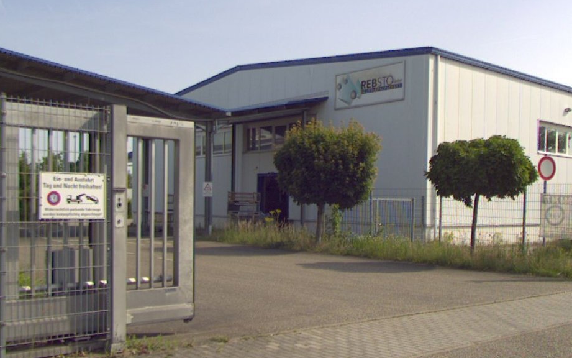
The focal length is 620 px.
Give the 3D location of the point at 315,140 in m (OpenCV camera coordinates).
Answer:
(0.92, -1.12, 19.17)

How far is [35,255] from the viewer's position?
5410 millimetres

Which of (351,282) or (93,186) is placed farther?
(351,282)

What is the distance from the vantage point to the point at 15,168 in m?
5.34

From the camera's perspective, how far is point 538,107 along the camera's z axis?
3064 centimetres

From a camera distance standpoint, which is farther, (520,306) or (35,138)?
(520,306)

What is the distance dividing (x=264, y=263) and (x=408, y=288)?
4.95 metres

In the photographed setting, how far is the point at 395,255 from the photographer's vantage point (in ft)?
54.8

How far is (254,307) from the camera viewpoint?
8145 mm

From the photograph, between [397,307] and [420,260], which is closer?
[397,307]

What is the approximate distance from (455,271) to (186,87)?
93.5 ft

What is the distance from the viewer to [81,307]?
568cm

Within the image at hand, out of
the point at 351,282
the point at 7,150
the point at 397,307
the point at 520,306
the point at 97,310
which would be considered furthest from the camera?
the point at 351,282

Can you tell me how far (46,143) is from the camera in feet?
17.3

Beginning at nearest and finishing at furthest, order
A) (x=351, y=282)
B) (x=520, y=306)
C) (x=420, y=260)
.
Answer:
(x=520, y=306), (x=351, y=282), (x=420, y=260)

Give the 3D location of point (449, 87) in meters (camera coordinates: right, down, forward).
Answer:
(6.79, -3.62, 25.92)

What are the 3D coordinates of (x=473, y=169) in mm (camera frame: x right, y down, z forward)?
(4419, -198, 14647)

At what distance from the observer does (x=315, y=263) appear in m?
14.9

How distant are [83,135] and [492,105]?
25.0m

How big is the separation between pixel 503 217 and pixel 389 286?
63.9 ft

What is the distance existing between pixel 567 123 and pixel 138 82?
22670 mm

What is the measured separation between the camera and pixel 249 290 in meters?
9.89

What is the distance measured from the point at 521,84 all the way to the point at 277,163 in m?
15.2
